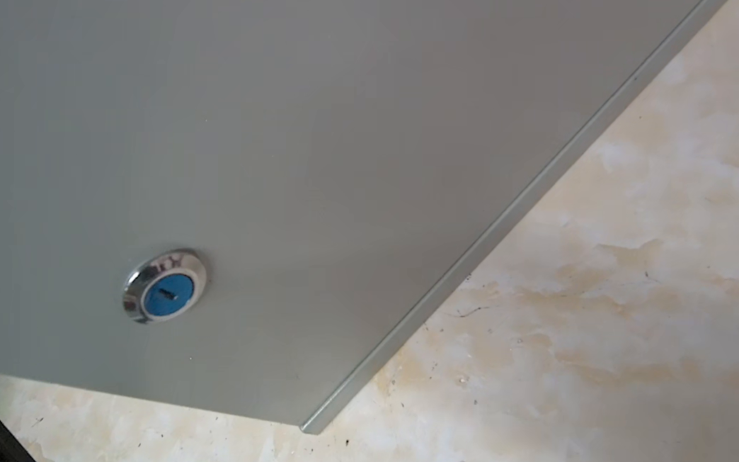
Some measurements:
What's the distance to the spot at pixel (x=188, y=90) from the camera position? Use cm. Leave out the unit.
11.0

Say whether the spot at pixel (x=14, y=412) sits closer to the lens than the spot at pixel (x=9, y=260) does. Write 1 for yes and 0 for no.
0

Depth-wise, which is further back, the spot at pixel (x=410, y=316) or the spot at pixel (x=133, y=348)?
spot at pixel (x=410, y=316)

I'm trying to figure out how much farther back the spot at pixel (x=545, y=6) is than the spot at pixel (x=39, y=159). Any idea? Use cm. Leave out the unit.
9.3

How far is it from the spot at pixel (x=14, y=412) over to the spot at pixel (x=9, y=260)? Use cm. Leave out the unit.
39.4

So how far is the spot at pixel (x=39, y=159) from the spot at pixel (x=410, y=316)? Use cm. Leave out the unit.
20.7

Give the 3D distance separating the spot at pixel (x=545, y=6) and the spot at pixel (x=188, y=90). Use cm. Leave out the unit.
14.1

